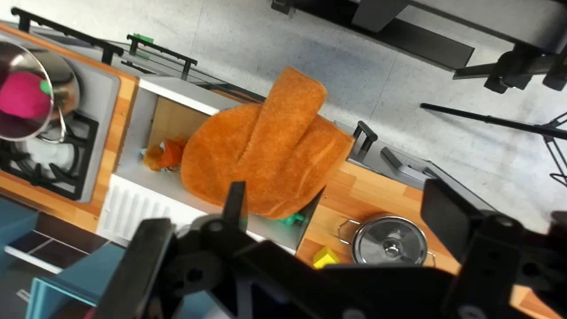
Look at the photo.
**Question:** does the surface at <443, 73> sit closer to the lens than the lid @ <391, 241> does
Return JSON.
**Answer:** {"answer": false}

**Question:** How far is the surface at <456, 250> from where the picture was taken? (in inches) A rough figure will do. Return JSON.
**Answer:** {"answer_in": 5}

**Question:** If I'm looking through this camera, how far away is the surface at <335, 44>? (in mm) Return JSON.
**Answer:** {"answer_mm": 1078}

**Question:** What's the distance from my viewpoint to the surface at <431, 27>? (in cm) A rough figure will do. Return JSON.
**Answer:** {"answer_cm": 100}

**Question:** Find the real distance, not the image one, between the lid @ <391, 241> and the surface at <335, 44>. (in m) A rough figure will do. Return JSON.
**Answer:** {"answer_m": 0.78}

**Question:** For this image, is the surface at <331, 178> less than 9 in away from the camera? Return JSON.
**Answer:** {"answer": false}

